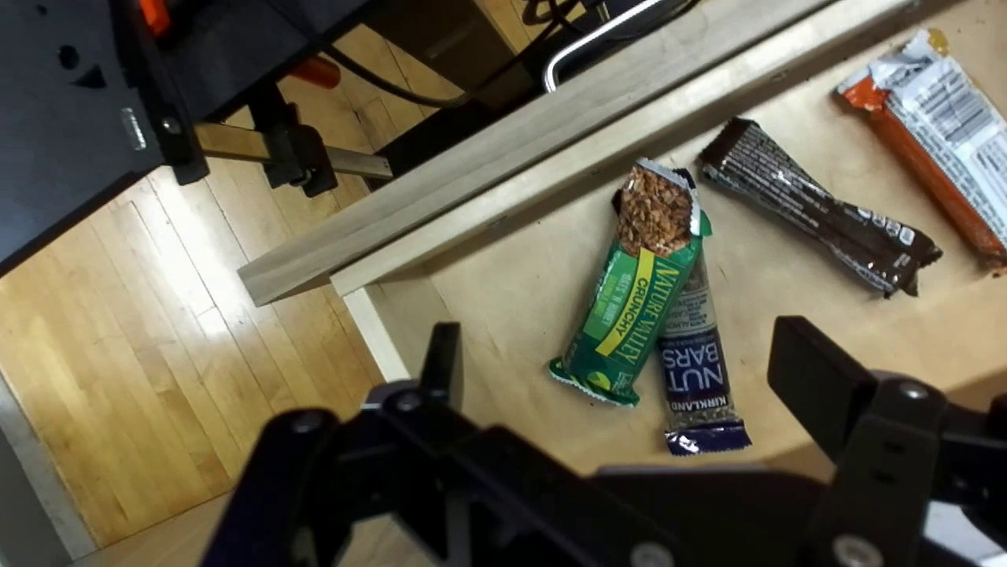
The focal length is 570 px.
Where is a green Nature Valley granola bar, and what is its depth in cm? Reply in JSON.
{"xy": [662, 229], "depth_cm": 29.9}
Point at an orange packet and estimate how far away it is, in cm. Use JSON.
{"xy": [935, 119], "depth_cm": 27.8}
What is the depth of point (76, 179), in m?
0.302
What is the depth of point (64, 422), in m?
1.314
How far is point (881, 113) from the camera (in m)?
0.289
